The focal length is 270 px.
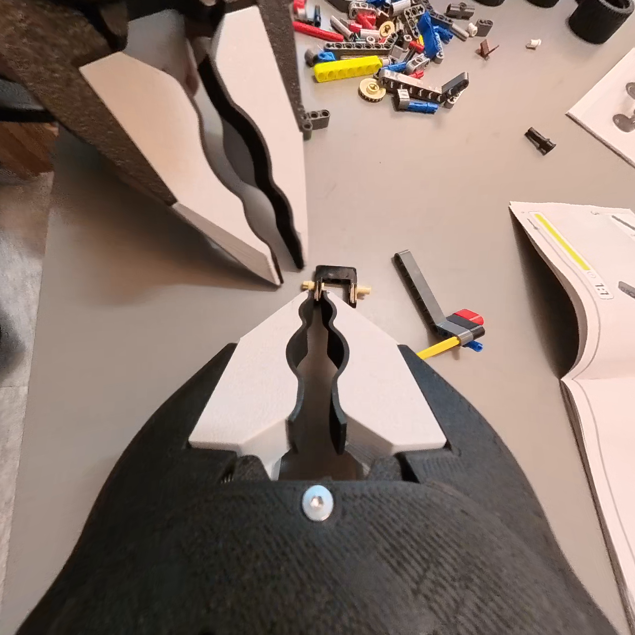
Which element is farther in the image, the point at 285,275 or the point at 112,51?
the point at 285,275

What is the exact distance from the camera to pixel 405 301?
163mm

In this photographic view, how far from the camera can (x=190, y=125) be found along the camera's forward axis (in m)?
0.10

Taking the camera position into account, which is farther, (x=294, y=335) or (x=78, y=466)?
(x=78, y=466)

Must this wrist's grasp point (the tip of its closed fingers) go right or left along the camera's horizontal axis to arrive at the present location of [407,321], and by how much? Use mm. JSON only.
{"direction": "right", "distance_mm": 54}

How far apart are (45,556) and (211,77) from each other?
203 mm

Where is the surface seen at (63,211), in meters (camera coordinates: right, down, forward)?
(-0.144, -0.060, 0.151)

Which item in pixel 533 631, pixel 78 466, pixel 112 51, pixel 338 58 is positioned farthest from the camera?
pixel 338 58

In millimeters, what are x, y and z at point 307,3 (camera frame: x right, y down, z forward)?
(-9, -267, 226)

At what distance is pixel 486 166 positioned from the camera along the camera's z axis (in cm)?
20.1

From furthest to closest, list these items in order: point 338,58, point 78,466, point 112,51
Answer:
point 338,58 > point 78,466 > point 112,51

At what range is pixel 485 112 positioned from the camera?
21.7cm

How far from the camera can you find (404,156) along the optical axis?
0.19 meters

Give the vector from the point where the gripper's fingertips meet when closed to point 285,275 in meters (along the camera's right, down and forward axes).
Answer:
(-0.019, -0.010, 0.005)

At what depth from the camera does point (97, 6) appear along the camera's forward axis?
0.08 metres

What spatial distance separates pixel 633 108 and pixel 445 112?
184 mm

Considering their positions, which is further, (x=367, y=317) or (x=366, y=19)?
(x=366, y=19)

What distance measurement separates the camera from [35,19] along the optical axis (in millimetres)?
70

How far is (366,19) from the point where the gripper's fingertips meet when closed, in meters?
0.24

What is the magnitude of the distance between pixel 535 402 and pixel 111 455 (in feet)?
0.74

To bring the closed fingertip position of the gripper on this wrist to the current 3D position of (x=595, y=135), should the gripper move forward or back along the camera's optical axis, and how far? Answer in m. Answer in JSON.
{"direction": "forward", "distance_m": 0.072}

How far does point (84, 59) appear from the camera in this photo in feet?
0.26

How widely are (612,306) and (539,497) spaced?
113 mm

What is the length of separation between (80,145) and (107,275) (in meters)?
0.09

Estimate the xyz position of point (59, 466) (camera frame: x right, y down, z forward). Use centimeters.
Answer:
(-11.5, 6.7, 11.9)

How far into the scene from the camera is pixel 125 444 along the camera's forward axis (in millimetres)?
124

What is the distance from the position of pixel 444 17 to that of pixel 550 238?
0.22m
